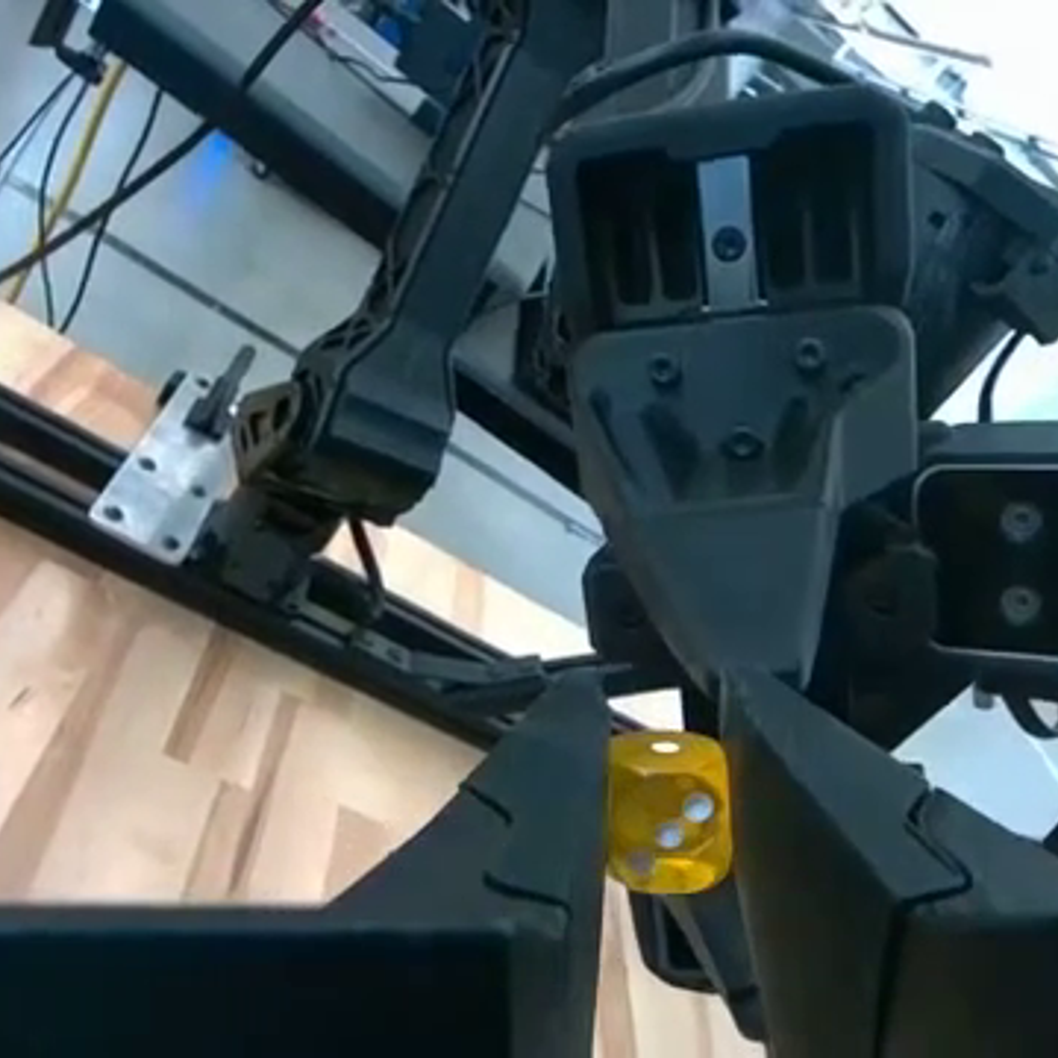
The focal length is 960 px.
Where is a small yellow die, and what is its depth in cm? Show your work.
Pixel: (668, 815)
Endpoints: (670, 733), (670, 894)
Size in the image = 894 - 733 = 161 px
True size ≈ 1.7 cm
Distance from the camera = focal length × true size / size in the image = 960 × 1.7 / 161 = 10.1 cm
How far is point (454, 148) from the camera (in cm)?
44.8
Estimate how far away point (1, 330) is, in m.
0.56
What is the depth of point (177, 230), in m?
2.75
